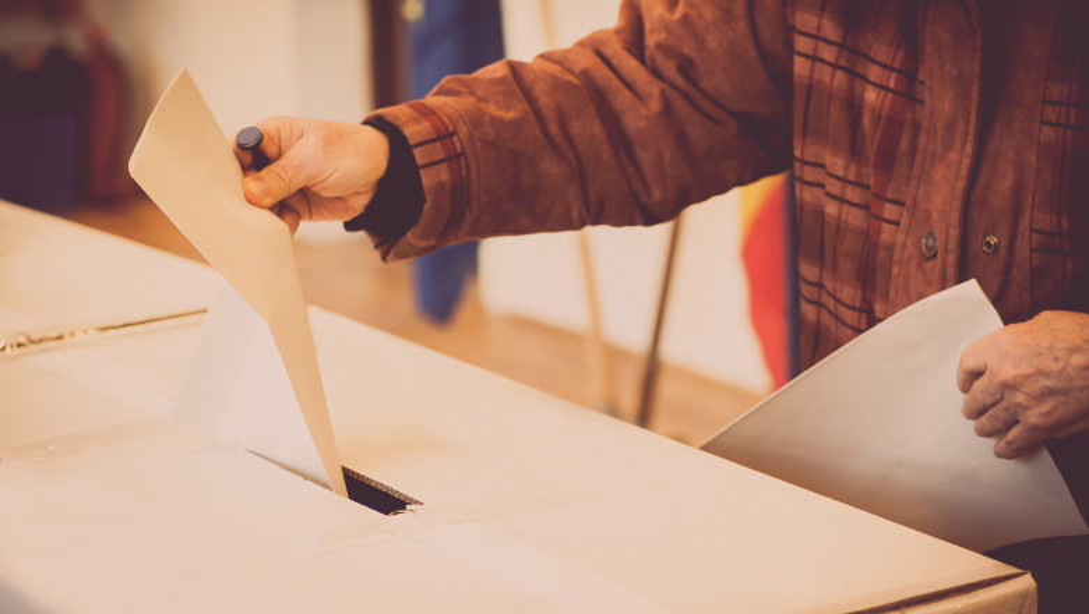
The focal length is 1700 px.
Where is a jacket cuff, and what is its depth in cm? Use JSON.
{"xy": [430, 176], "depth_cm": 136.1}
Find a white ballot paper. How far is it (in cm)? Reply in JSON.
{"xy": [233, 323], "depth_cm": 119.2}
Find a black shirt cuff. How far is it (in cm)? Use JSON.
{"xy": [393, 191], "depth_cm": 137.0}
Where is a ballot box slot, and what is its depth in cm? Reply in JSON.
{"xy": [376, 494], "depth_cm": 117.4}
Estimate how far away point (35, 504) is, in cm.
111.3
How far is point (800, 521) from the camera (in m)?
1.146
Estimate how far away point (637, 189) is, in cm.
149.7
